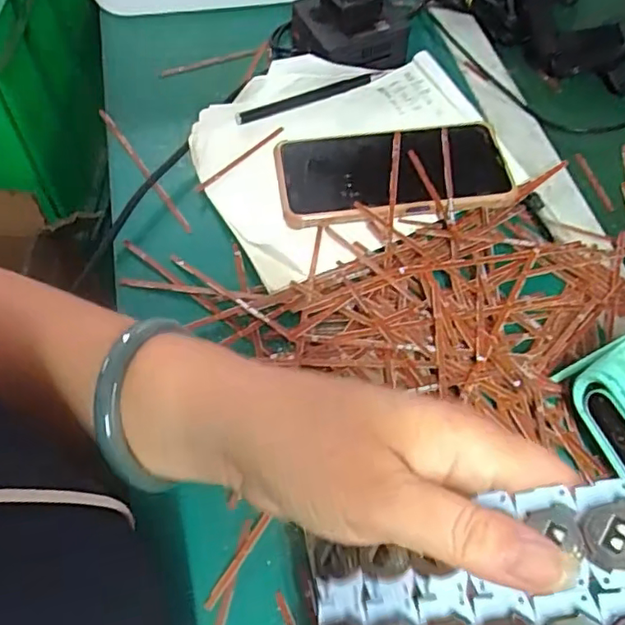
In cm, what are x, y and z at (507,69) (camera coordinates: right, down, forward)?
(17.3, -21.5, 52.5)

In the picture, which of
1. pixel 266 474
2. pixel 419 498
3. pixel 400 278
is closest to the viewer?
pixel 419 498

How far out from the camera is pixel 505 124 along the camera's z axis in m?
0.471

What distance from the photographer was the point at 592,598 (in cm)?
17.2

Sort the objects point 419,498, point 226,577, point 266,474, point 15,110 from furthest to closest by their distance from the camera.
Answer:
1. point 15,110
2. point 226,577
3. point 266,474
4. point 419,498

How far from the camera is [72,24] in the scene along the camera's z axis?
0.786 metres

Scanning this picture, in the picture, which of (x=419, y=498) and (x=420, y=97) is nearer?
(x=419, y=498)

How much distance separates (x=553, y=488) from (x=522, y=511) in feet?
0.039

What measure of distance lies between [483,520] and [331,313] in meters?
0.195

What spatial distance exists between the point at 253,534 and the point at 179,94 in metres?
0.485

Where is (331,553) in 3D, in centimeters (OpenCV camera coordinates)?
(0.7, 8.5, 20.8)

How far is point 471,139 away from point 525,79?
13.8cm

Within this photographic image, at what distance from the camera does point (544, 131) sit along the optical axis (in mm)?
470

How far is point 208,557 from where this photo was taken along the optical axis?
291 mm

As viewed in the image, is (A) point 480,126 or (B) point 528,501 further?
(A) point 480,126

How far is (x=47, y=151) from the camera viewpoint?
74.6 cm

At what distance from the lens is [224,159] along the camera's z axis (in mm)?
439

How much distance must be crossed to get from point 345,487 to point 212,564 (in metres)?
0.144

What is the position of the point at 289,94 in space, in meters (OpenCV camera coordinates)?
(-0.018, -0.172, 0.467)

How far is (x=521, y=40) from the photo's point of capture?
0.532 metres

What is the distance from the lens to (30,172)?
0.721 m

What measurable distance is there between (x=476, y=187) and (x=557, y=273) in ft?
0.260

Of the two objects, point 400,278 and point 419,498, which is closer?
point 419,498
